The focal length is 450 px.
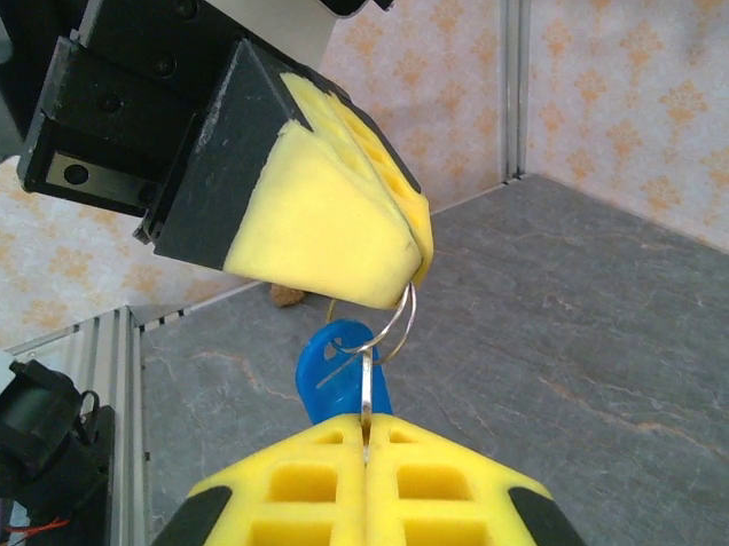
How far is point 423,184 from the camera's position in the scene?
2.694 feet

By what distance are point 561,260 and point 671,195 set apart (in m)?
0.179

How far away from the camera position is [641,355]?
0.450m

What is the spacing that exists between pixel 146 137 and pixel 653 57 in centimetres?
65.5

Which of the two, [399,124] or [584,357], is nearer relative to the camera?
[584,357]

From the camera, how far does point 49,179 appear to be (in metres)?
0.120

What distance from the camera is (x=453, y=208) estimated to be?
75.8 centimetres

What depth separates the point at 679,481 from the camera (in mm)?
350

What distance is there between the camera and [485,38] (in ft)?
2.391

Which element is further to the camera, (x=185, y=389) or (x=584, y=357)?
(x=185, y=389)

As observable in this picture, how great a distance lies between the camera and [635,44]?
57.3 centimetres

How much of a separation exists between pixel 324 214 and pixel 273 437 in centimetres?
41.3

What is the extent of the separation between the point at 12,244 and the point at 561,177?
84.6 centimetres

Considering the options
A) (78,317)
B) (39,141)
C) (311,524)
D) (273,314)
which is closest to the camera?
(311,524)

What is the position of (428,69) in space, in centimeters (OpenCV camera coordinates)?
(10.2, -32.9, 71.6)

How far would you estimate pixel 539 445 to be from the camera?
394 millimetres

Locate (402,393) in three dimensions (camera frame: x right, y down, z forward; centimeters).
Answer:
(4.0, 12.5, 46.8)
